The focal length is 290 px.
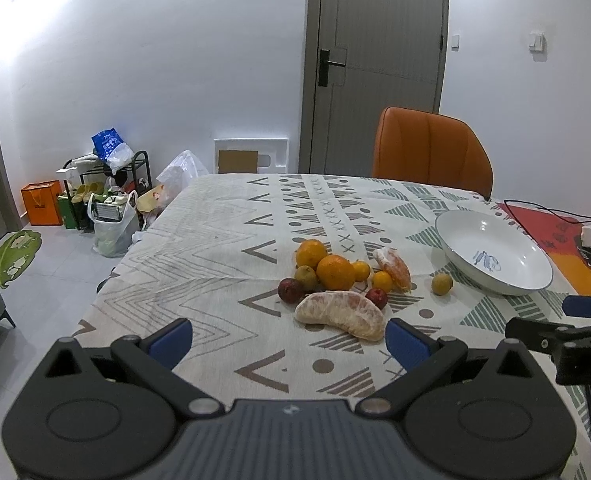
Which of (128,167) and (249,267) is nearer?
(249,267)

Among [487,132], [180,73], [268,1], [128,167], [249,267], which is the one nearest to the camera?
[249,267]

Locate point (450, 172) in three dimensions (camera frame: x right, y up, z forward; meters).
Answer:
(0.525, 0.233, 0.875)

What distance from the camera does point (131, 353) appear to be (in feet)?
0.248

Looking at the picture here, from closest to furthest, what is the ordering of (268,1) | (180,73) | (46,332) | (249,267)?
(249,267)
(46,332)
(268,1)
(180,73)

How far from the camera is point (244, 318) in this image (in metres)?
0.272

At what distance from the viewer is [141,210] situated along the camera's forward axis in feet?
5.113

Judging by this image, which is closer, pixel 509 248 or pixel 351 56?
pixel 509 248

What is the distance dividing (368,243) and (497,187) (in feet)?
3.861

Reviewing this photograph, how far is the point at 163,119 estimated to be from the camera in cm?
160.1

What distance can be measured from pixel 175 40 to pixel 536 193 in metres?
2.016

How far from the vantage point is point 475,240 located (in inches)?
16.51

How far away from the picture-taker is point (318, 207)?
1.597ft

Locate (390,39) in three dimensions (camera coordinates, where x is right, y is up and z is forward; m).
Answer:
(0.575, 1.216, 1.395)

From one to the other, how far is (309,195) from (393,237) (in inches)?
6.99

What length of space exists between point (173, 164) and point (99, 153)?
1.700 ft

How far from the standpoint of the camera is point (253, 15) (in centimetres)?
131.5

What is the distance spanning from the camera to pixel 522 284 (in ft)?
1.071

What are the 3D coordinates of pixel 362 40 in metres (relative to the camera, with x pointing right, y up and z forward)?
(0.399, 1.182, 1.406)

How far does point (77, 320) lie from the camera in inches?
42.75

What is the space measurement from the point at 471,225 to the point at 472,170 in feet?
1.830

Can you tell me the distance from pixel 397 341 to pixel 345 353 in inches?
5.26

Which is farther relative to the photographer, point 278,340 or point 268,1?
point 268,1
